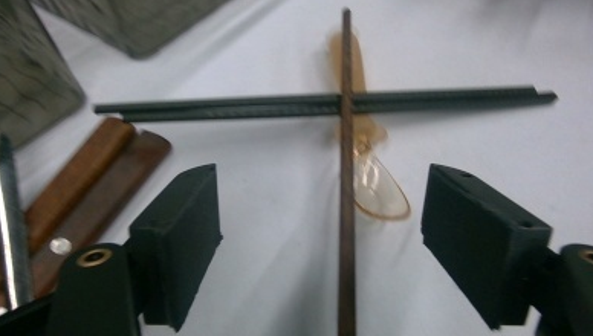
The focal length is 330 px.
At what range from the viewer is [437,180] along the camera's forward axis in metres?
0.089

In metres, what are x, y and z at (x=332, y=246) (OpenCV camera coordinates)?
(0.015, 0.034, 0.144)

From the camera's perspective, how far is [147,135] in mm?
155

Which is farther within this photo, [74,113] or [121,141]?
[74,113]

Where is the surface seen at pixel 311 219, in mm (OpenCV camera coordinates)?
(6, 23, 150)

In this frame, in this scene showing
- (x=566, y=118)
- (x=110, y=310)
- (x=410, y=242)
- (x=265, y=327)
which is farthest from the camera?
(x=566, y=118)

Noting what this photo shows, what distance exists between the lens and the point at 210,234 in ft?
0.291

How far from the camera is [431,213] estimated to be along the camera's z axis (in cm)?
9.3

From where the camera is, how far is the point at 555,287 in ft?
0.205

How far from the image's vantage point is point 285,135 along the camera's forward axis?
6.90 inches

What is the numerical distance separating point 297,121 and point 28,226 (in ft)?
0.418

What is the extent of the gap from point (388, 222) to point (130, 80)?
0.528 feet

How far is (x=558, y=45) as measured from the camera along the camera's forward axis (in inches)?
9.38

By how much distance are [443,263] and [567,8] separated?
0.295 metres

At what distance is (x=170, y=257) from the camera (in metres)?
0.065

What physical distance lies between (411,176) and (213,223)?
0.111 m

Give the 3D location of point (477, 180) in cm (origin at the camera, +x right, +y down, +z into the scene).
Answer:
(4.6, 0.3, 8.5)

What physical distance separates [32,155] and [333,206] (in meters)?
0.146

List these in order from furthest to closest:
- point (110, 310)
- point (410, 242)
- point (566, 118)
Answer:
1. point (566, 118)
2. point (410, 242)
3. point (110, 310)

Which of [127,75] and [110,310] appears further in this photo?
[127,75]

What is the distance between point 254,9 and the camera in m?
0.233

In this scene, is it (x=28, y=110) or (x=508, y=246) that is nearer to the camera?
(x=508, y=246)

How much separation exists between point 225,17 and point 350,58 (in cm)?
9.9
